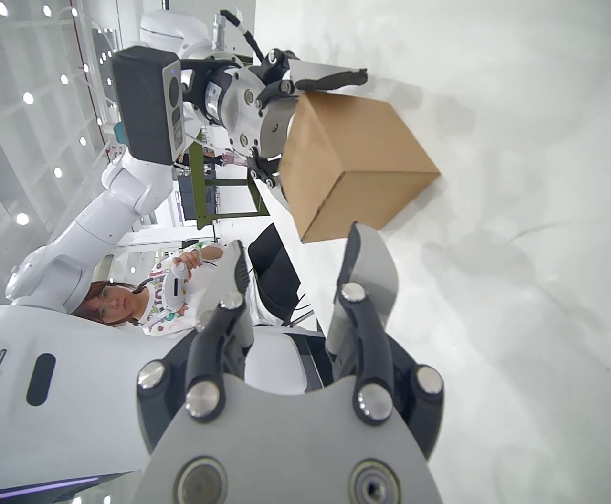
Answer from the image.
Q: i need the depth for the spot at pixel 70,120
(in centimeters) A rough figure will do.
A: 485 cm
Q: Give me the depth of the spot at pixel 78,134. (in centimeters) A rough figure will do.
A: 510 cm
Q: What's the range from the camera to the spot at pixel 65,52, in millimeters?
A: 4368 mm
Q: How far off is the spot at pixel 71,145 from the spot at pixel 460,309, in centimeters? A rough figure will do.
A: 757 cm
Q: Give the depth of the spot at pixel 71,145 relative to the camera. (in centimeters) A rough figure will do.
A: 493 cm
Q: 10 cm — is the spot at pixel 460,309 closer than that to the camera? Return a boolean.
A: false
